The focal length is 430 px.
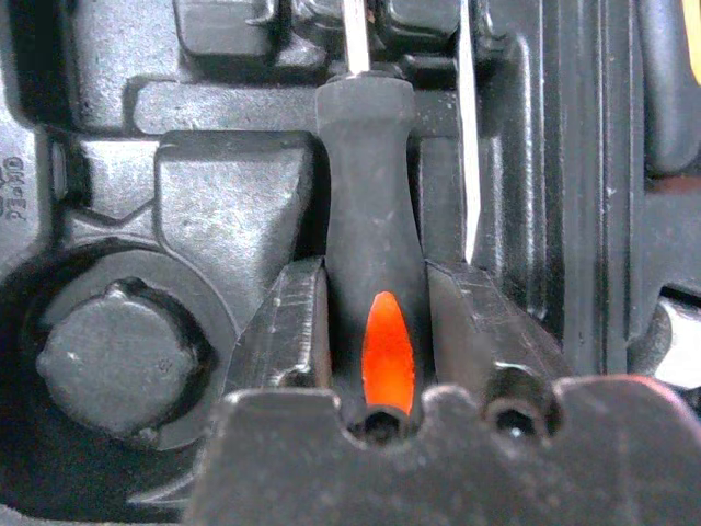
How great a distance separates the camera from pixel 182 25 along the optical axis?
0.091 metres

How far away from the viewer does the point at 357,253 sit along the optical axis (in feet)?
0.275

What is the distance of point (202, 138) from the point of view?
0.303 feet

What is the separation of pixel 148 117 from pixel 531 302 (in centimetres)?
9.8

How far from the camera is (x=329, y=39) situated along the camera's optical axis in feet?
0.313

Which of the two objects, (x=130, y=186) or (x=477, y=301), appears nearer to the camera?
(x=477, y=301)

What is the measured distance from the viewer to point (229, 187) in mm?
90

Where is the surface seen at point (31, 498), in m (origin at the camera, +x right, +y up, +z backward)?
(-0.062, -0.046, -0.085)

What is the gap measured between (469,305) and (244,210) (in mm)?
48

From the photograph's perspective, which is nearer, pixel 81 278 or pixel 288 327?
pixel 288 327

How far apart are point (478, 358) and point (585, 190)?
0.052 meters

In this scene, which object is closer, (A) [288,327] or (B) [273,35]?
(A) [288,327]

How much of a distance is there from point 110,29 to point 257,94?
1.42 inches

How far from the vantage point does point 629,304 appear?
0.309ft

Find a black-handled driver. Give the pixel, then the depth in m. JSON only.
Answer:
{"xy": [371, 285], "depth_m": 0.083}

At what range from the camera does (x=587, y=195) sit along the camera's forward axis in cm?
9.2

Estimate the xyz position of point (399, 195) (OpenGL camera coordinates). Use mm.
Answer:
(11, 13, -86)

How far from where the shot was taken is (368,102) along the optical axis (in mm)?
82
